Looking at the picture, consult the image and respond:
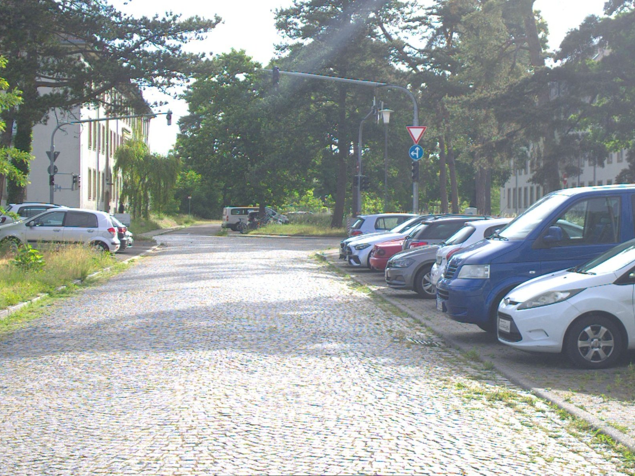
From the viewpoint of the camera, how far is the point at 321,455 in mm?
8459

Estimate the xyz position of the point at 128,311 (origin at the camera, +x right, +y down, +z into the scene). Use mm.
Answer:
(-2802, 1080, 20143)

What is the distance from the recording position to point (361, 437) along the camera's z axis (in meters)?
9.17

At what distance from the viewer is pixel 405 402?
11277mm

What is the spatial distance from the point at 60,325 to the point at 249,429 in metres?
9.25

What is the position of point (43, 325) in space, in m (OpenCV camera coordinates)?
(-3.71, 1.17, 18.39)

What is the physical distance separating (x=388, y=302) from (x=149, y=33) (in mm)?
39560

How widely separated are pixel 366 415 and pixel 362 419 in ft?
0.90

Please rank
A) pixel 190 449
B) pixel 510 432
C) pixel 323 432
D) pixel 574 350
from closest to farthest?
pixel 190 449 < pixel 323 432 < pixel 510 432 < pixel 574 350

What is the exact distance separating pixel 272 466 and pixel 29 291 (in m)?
14.8

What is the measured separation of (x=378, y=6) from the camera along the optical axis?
3090 inches

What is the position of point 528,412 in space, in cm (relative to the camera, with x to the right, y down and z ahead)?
(175, 143, 1125)

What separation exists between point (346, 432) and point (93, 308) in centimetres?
1219

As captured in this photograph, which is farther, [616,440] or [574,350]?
[574,350]

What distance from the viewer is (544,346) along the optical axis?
14178 mm

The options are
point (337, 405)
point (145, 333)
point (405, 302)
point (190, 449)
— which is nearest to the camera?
point (190, 449)

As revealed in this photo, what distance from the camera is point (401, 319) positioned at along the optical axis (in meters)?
20.5

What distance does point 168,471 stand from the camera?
783cm

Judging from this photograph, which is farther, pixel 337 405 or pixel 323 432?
pixel 337 405

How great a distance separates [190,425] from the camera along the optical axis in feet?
31.6

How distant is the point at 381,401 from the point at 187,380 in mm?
1988

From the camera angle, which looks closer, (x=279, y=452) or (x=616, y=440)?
(x=279, y=452)

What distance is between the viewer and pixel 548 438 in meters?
9.90
